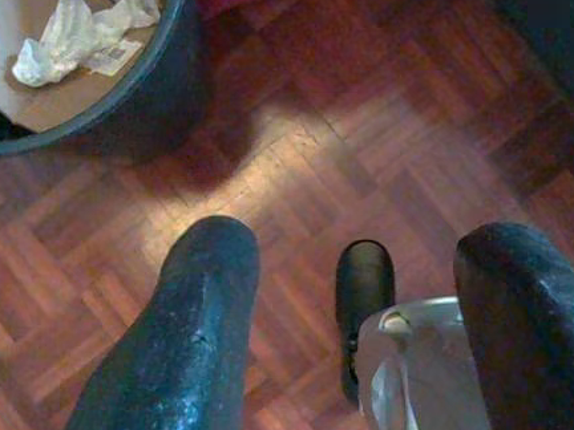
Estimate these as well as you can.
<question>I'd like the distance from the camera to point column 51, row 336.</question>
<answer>approximately 0.67m</answer>
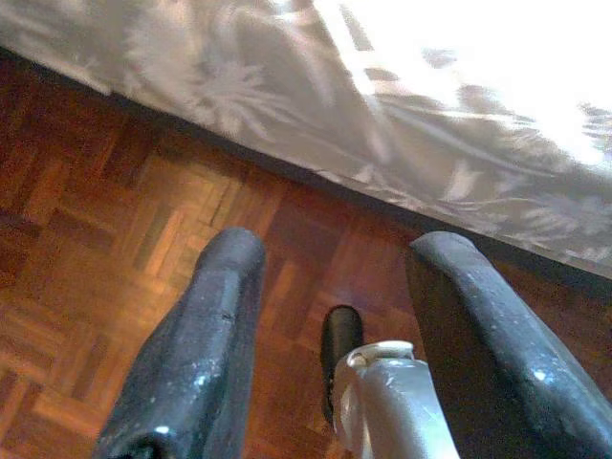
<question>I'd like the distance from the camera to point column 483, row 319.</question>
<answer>approximately 0.07m</answer>
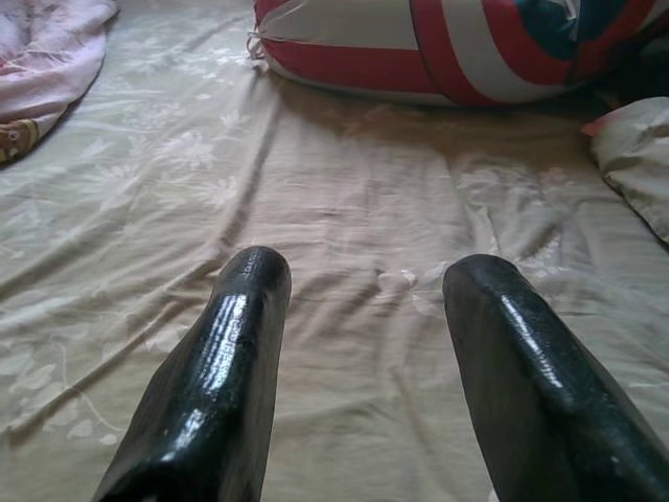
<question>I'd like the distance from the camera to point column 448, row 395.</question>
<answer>approximately 0.35m</answer>
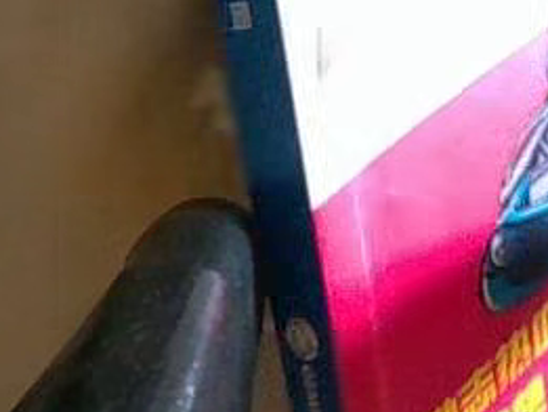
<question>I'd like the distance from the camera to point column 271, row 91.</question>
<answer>approximately 0.09m</answer>
